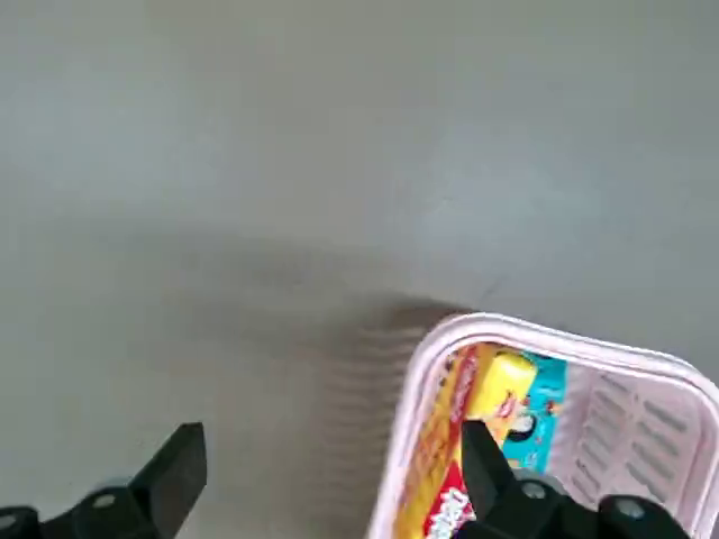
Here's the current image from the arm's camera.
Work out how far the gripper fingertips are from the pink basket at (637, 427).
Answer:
The distance from the fingertips to the pink basket is 28.5 cm.
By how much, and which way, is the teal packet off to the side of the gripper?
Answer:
To be in line with the teal packet, the fingertips should slide 15.7 cm right.
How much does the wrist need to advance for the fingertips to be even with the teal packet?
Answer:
The along-axis distance from the fingertips to the teal packet works out to 21.8 cm.
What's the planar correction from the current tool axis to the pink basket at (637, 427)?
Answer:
The in-plane displacement from the gripper axis to the pink basket at (637, 427) amounts to 21.8 cm right and 8.3 cm down.
